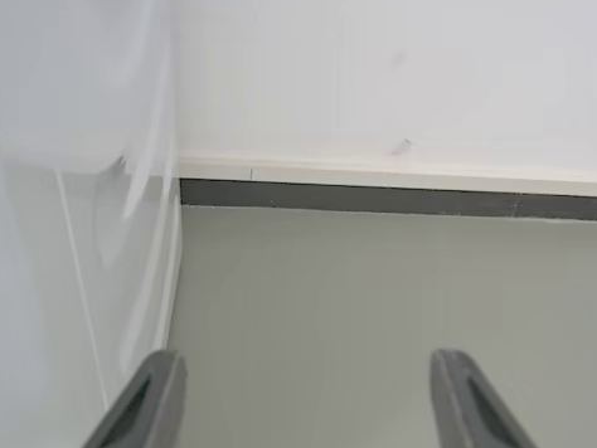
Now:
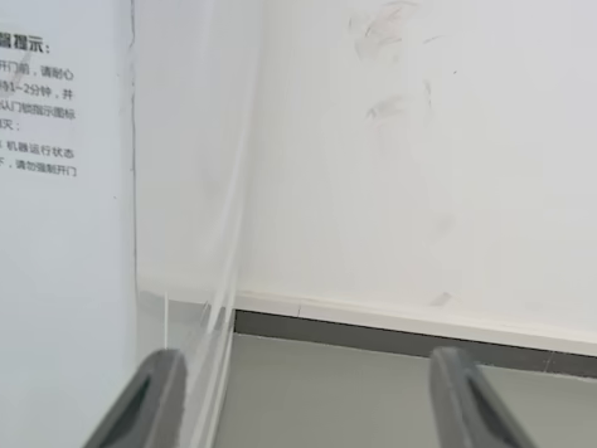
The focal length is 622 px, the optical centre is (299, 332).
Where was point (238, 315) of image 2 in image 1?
[183, 184]
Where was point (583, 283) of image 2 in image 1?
[550, 116]
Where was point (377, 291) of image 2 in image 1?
[331, 143]
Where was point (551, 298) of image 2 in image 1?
[516, 136]
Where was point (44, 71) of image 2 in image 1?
out of view
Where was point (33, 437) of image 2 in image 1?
out of view
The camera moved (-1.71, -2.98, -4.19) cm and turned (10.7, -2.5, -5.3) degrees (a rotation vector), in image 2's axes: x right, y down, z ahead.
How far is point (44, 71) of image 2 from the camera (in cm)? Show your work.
In image 1: out of view, so can't triangulate
Depth by eye ≈ 20.7 cm
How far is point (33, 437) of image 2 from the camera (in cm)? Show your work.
In image 1: out of view, so can't triangulate
Depth by eye ≈ 30.1 cm
